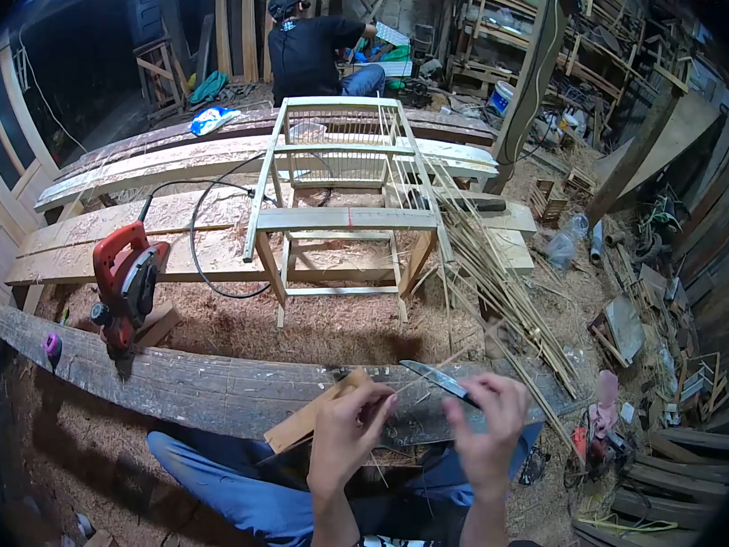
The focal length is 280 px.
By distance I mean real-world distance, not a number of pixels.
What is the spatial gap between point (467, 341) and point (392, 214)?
0.861m

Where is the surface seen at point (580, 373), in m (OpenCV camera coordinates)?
(0.449, 0.204, 0.422)

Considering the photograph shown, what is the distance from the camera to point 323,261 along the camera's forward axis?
0.530 metres

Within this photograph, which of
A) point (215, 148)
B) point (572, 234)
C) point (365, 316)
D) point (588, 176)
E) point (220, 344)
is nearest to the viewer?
point (215, 148)

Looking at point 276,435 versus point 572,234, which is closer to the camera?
point 276,435

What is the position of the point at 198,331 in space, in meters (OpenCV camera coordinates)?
(-0.544, 0.190, 0.787)

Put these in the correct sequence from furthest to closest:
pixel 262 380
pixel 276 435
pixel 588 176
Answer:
pixel 588 176 > pixel 262 380 > pixel 276 435

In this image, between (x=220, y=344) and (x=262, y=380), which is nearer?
(x=262, y=380)

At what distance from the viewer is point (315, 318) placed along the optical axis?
2.926ft

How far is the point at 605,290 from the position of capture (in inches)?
48.36

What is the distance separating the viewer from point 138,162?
2.247 ft

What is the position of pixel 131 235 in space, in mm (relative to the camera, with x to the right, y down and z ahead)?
(-462, -77, 409)

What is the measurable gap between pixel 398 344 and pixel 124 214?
3.082 ft

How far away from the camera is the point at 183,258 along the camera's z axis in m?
0.507

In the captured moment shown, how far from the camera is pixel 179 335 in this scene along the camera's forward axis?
2.509 ft

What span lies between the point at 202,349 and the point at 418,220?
2.622 feet

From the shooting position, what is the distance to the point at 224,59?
2164mm

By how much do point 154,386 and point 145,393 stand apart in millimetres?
25

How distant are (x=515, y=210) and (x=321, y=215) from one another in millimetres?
595

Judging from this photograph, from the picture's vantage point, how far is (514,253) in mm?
590

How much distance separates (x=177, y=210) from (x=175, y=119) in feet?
8.535

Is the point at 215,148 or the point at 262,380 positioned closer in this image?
the point at 262,380

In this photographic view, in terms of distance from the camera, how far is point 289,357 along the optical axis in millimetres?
813
